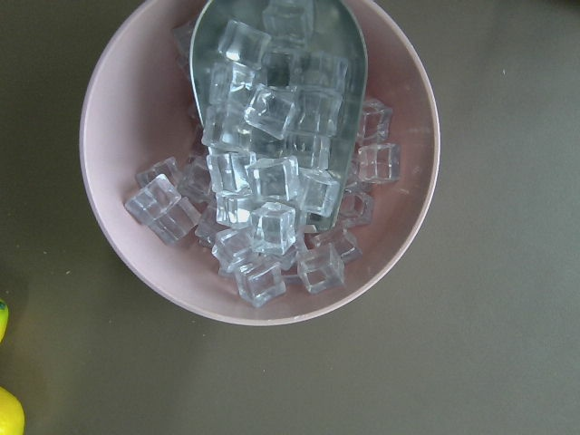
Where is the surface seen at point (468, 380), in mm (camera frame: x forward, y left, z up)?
(340, -144, -133)

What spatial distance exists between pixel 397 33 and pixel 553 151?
18.2 cm

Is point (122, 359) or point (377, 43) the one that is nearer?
point (377, 43)

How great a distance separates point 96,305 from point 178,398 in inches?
4.04

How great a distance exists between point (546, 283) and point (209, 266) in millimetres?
262

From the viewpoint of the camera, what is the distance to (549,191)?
325mm

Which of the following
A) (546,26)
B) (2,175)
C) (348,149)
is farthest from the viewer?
(2,175)

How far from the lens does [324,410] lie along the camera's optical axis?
13.62 inches

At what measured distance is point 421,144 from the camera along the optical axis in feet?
0.798

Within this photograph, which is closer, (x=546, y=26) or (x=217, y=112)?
(x=217, y=112)

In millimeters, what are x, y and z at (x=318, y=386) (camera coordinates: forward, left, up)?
(344, -23, -140)

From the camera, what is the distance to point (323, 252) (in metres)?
0.261

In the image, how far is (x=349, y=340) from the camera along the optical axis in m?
0.340

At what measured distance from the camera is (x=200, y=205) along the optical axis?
0.286 metres

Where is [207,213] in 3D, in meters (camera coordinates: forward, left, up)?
(0.280, 0.056, 0.002)

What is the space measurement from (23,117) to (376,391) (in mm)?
361

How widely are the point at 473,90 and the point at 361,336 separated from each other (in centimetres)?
21.2

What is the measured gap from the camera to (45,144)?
33.5 centimetres

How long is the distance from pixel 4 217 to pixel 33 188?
0.035 meters

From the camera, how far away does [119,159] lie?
265 millimetres

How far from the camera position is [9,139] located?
0.336m

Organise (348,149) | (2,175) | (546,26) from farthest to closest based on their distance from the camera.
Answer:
(2,175)
(546,26)
(348,149)

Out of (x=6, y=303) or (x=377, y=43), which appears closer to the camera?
(x=377, y=43)
